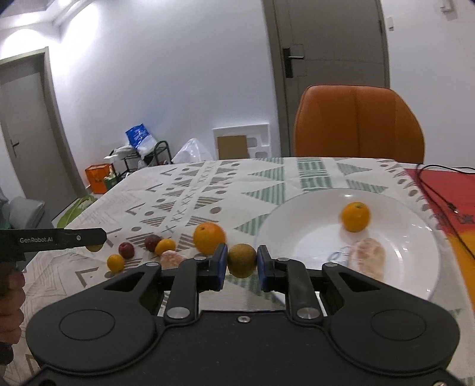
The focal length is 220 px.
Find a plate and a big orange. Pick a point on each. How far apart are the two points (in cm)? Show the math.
Plate: pixel (300, 226), depth ≈ 26.9 cm
Big orange: pixel (208, 238), depth ≈ 25.8 cm
Difference in the image plane ≈ 11.3 cm
Depth difference = 26.9 - 25.8 = 1.1 cm
Straight-line distance = √(difference in the image plane² + depth difference²) = √(11.3² + 1.1²) = 11.4 cm
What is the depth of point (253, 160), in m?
0.513
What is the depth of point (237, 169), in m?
0.479
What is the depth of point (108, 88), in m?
1.689
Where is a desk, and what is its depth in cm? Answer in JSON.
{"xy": [243, 178], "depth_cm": 43.1}
